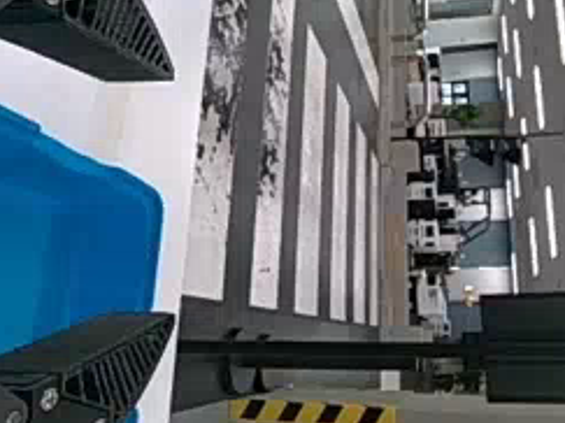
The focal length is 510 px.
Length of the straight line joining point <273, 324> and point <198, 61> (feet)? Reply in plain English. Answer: About 8.1 feet.
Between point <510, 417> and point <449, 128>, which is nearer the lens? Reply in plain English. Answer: Looks like point <510, 417>.
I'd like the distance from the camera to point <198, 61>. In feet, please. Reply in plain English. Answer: Roughly 2.5 feet.
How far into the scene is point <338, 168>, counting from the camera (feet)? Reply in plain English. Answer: About 15.5 feet.
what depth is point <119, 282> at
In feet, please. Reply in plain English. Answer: Maybe 1.6 feet.
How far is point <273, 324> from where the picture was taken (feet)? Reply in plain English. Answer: Around 10.0 feet.
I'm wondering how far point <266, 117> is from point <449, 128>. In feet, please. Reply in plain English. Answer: Around 14.3 feet.
